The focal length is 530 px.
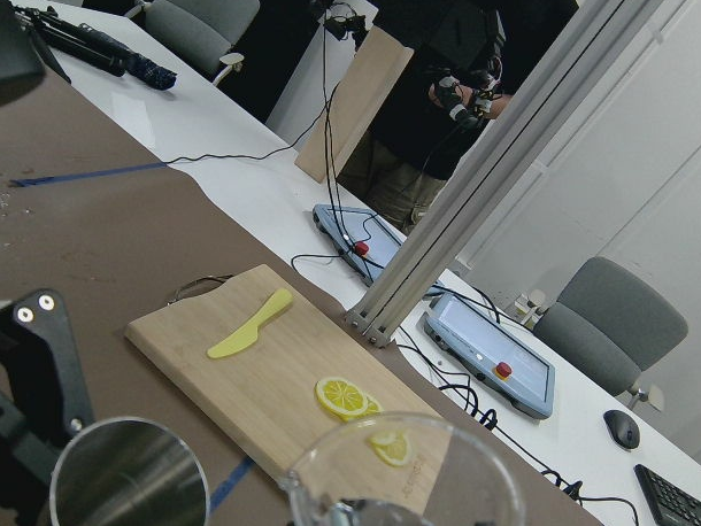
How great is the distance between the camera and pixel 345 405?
0.562 metres

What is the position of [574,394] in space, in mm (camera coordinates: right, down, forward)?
(512, 302, 1221)

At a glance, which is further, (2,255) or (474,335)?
(474,335)

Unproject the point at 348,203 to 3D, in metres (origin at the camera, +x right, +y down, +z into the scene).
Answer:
(-0.005, -0.155, 1.385)

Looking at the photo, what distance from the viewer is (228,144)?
1.267 m

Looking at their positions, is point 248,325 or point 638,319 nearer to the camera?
point 248,325

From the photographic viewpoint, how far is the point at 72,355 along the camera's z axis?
0.202 metres

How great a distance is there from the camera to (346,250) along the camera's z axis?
1097 millimetres

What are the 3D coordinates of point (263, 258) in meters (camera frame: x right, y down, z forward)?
(-0.122, -0.006, 0.746)

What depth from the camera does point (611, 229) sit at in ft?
7.767

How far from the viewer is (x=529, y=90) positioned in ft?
1.876

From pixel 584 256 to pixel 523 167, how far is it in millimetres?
2049

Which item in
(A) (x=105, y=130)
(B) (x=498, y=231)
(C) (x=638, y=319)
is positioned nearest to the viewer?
(A) (x=105, y=130)

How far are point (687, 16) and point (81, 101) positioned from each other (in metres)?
2.230

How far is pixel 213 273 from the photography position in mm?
659

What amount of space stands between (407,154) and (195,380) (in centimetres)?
127.6

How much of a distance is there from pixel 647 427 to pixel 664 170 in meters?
1.350

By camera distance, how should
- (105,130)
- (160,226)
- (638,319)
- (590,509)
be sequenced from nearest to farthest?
(160,226) → (105,130) → (590,509) → (638,319)

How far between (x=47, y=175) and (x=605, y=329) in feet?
6.700

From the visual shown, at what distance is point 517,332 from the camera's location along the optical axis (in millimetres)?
1321

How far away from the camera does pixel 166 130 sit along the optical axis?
1145 mm

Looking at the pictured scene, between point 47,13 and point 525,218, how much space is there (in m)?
2.026

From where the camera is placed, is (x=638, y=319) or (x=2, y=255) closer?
(x=2, y=255)
